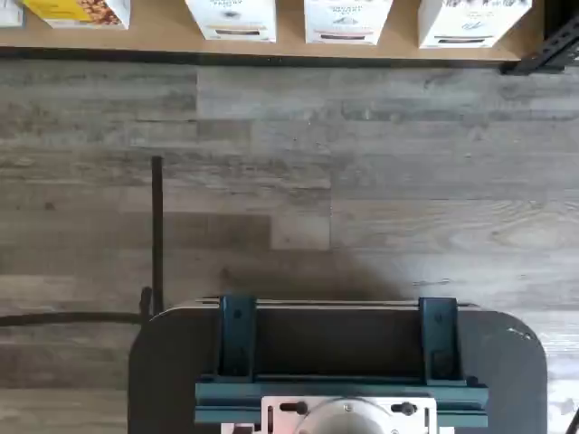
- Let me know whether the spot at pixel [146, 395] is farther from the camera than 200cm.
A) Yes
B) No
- B
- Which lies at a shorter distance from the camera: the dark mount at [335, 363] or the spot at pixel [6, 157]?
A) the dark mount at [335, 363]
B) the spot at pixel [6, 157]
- A
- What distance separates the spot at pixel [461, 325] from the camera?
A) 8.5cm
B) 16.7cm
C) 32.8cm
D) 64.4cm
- D
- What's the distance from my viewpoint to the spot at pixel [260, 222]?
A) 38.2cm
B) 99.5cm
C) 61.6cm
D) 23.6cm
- B
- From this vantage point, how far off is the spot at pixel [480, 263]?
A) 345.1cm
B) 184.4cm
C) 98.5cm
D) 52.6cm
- C
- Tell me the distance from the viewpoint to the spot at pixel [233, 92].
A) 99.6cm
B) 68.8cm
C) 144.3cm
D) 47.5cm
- A
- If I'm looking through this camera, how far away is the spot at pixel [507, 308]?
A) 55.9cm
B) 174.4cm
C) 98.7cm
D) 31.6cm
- C
